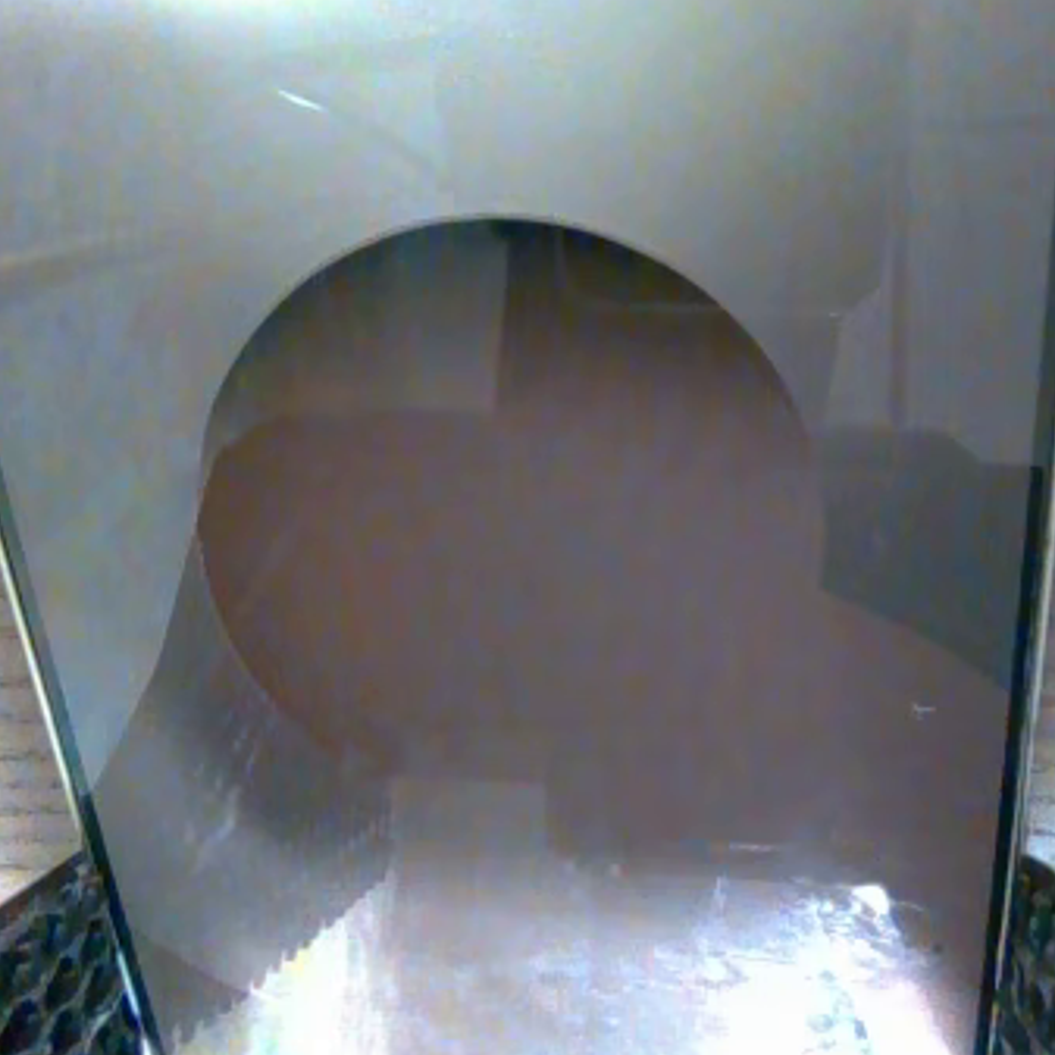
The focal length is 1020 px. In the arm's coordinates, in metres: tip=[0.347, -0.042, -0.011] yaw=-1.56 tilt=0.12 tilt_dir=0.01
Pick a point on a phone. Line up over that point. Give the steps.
Phone: pixel (521, 458)
Where the gripper would land: (577, 911)
Error right in the image ~ -0.006 m
Error up in the image ~ 0.043 m
Image right, in the arm's axes = (cos(yaw), sin(yaw)) = (cos(-1.56), sin(-1.56)) = (0.011, -1.000)
Image up, in the arm's axes = (-sin(yaw), cos(yaw)) = (1.000, 0.011)
Move = error right * image right + error up * image up = -0.006 * (0.011, -1.000) + 0.043 * (1.000, 0.011) = (0.043, 0.006) m
New position = tip + move = (0.347, -0.042) + (0.043, 0.006) = (0.390, -0.036) m
Length of the move = sqrt(0.043**2 + 0.006**2) = 0.043 m
Lined up before the move (within 0.02 m)? 0.043 >= 0.02, so no
